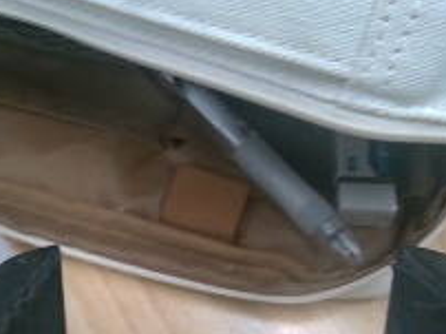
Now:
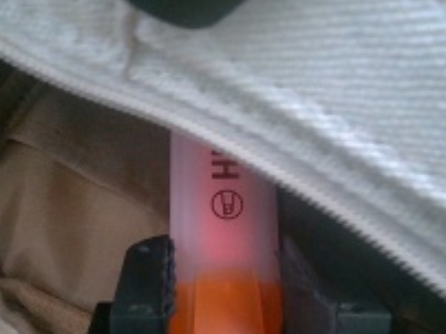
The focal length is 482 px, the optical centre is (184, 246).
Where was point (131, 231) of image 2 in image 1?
[2, 126]
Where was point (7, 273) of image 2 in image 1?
out of view
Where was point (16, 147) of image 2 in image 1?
out of view
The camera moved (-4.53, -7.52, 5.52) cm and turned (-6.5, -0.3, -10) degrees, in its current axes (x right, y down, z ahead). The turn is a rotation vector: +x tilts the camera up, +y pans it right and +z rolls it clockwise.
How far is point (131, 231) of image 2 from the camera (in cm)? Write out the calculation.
In image 1: (2, 126)
Lens distortion: small
Corrected for the turn = (2, 126) rotated by (6.5, 0.3, 10) degrees = (27, 35)
Disparity in y = 35 - 231 = -196 px
Pixels from centre = 35 - 246 = -211 px
Depth = (focal length × move down - pixels from centre × move ahead) / disparity = (482 × (-7.52) - (-211) × 5.52) / (-196) = (-3624.64 - (-1164.72)) / (-196) = -2459.92 / (-196) = 12.6 cm
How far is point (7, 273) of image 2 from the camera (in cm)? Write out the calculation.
In image 1: out of view, so can't triangulate
Depth ≈ 12.1 cm
